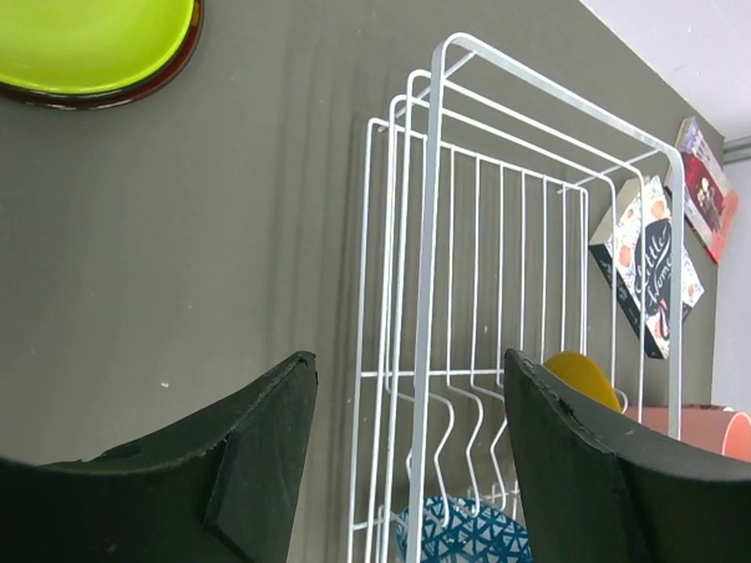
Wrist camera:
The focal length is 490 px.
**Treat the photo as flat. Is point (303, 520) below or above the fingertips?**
below

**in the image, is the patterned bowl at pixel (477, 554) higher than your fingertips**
no

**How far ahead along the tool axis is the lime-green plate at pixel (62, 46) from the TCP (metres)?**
approx. 0.174 metres

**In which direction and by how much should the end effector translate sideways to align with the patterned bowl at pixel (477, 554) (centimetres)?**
right 4.8 centimetres

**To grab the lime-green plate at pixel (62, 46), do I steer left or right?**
left

